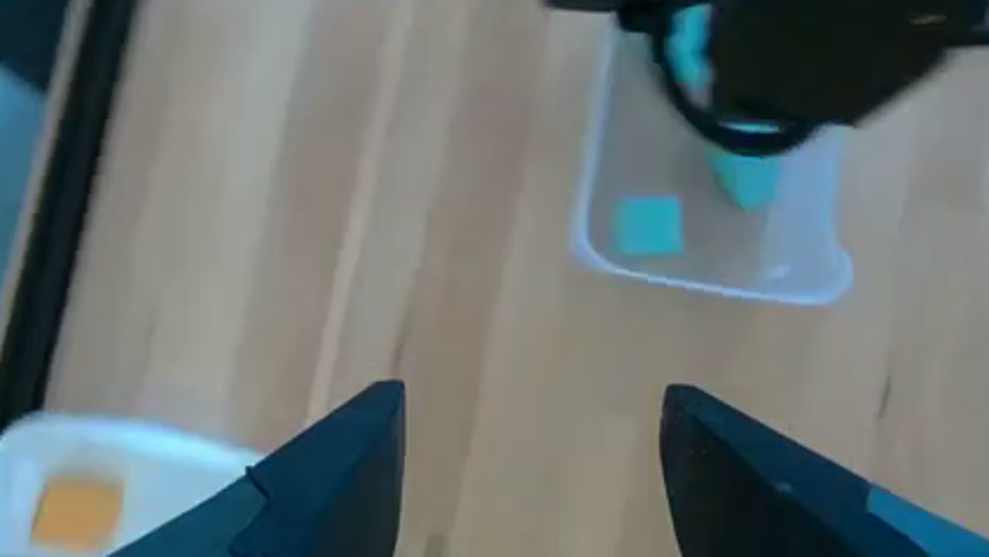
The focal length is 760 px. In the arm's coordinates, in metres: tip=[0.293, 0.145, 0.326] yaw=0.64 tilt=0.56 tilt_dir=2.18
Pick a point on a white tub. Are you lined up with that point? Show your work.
White tub: pixel (8, 471)
Where the gripper would land: (479, 441)
Error right in the picture ≈ -0.220 m
Error up in the picture ≈ -0.014 m
Picture right, in the arm's axes = (cos(yaw), sin(yaw)) = (cos(0.64), sin(0.64)) = (0.802, 0.597)
Picture up, in the arm's axes = (-sin(yaw), cos(yaw)) = (-0.597, 0.802)
Move = error right * picture right + error up * picture up = -0.220 * (0.802, 0.597) + (-0.014) * (-0.597, 0.802) = (-0.168, -0.143) m
New position = tip + move = (0.293, 0.145) + (-0.168, -0.143) = (0.125, 0.002) m
Length of the move = sqrt((-0.168)^2 + (-0.143)^2) = 0.221 m
Lined up (within 0.02 m)? 0.221 >= 0.02, so no
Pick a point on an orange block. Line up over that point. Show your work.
Orange block: pixel (71, 513)
Where the gripper would land: (479, 441)
Error right in the picture ≈ -0.210 m
Error up in the picture ≈ -0.037 m
Picture right, in the arm's axes = (cos(yaw), sin(yaw)) = (cos(0.64), sin(0.64)) = (0.802, 0.597)
Picture up, in the arm's axes = (-sin(yaw), cos(yaw)) = (-0.597, 0.802)
Move = error right * picture right + error up * picture up = -0.210 * (0.802, 0.597) + (-0.037) * (-0.597, 0.802) = (-0.146, -0.155) m
New position = tip + move = (0.293, 0.145) + (-0.146, -0.155) = (0.147, -0.010) m
Length of the move = sqrt((-0.146)^2 + (-0.155)^2) = 0.213 m
Already lined up (within 0.02 m)? 0.213 >= 0.02, so no
